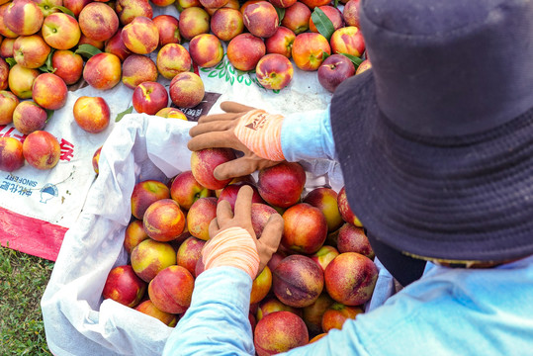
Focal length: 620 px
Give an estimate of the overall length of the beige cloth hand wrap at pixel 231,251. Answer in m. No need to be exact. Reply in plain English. It's about 0.1m long.
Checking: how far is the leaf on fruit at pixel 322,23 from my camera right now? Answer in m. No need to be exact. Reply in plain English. Roughly 1.5m.
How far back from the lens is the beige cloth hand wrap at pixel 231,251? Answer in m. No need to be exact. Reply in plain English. 1.0m.
